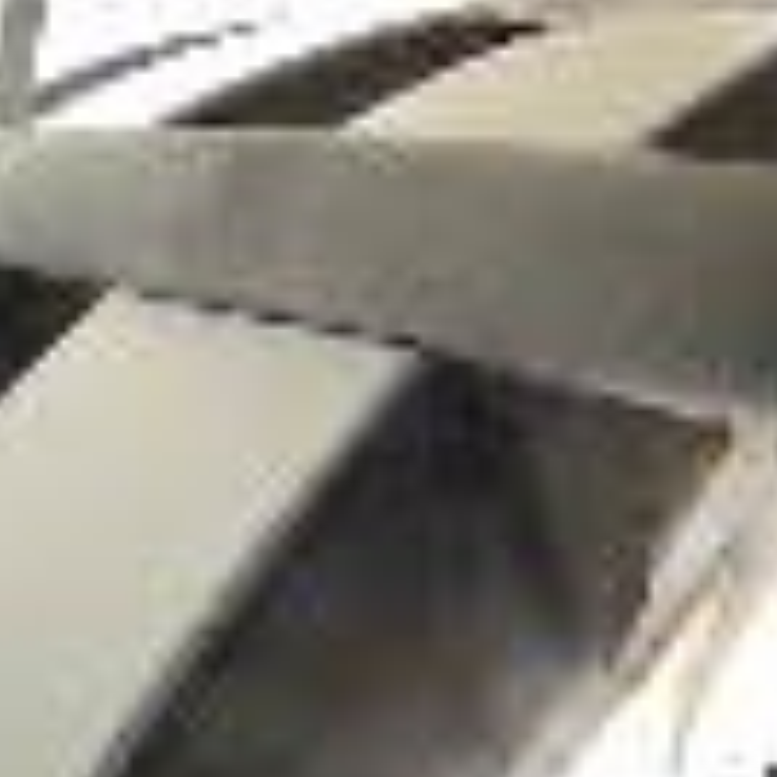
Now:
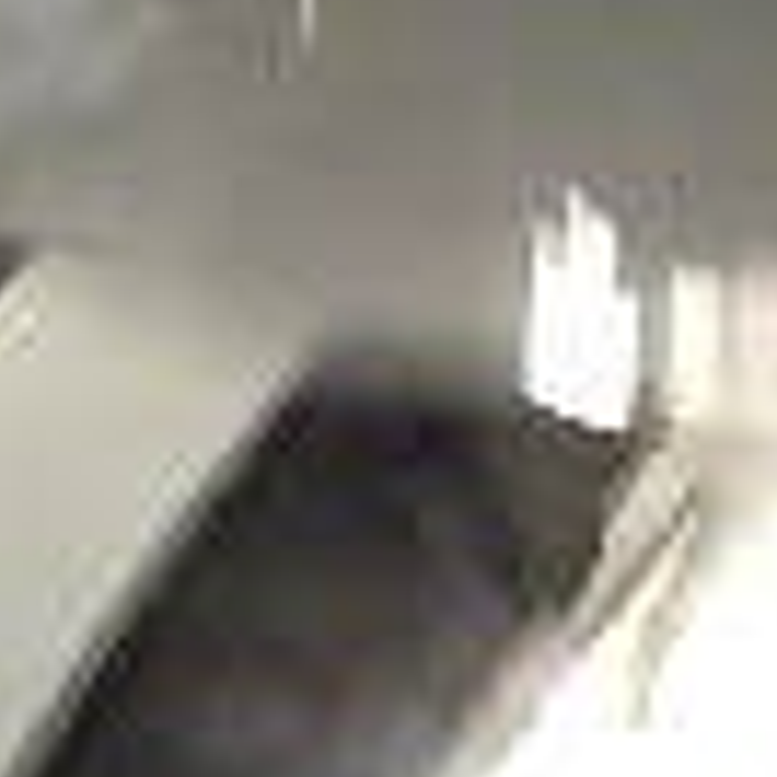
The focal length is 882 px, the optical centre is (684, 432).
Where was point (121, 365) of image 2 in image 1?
[195, 402]
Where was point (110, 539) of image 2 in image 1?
[186, 566]
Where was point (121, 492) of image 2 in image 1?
[197, 522]
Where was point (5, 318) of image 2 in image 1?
[77, 347]
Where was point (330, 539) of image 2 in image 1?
[394, 574]
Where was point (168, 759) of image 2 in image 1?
out of view
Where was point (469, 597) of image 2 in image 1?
[523, 640]
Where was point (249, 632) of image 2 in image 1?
[315, 661]
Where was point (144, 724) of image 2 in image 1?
[212, 746]
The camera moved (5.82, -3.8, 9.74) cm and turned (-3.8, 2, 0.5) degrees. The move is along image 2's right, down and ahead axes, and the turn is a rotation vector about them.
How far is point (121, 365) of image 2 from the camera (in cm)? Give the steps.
In image 1: (195, 402)
Lens distortion: too large to triangulate
Estimated depth: about 203.4 cm
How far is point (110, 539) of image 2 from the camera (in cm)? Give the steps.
In image 1: (186, 566)
Lens distortion: too large to triangulate
Estimated depth: about 170.8 cm
